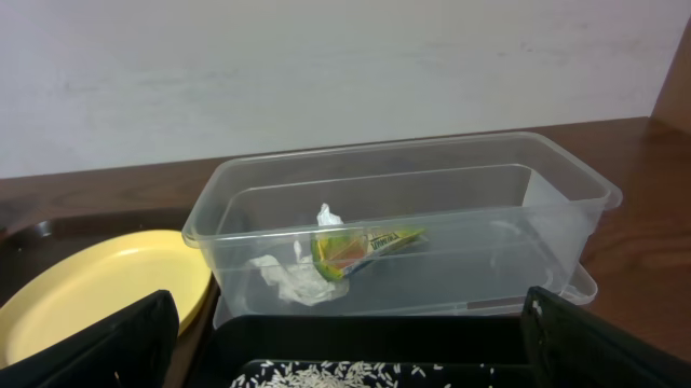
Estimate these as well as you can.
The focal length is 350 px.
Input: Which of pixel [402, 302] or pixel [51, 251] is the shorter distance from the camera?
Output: pixel [402, 302]
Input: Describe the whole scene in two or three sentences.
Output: A dark wood surface stands against a plain pale wall, with an open see-through plastic bin in the middle holding a colourful packet and something white and crumpled. A yellow plate rests on a dark tray at the left, and a black tray scattered with small white grain-like pieces is at the bottom. Two dark gripper fingers reach in from the lower corners.
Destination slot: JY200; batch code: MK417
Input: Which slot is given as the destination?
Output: The destination slot is JY200.
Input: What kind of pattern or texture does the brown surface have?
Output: Dark wood grain
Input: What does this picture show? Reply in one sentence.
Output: A clear plastic container holding a crumpled white item and a green and yellow packet sits on a dark wooden surface, with a yellow plate to its left and a black tray of small white pieces in front.
